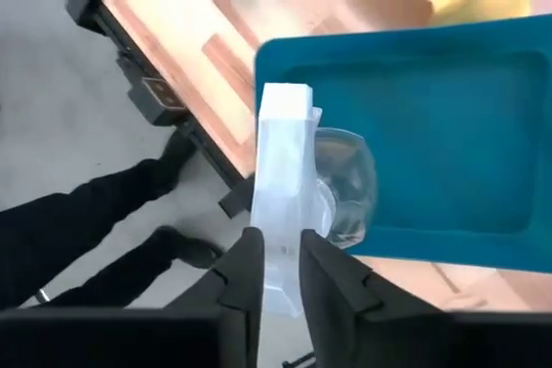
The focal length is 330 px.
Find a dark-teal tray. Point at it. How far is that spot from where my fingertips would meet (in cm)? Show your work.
Where the fingertips would meet: at (282, 242), depth ≈ 10.9 cm
Dark-teal tray: at (455, 113), depth ≈ 30.8 cm
Forward = object depth - fingertip depth = 30.8 - 10.9 = 19.9 cm
Right of the fingertips ≈ 18.1 cm
Down from the fingertips ≈ -8.5 cm
Distance = √(forward² + right² + down²) = √(19.9² + 18.1² + (-8.5)²) = 28.2 cm
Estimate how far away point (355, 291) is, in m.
0.065
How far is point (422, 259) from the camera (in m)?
0.275
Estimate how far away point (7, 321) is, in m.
0.035
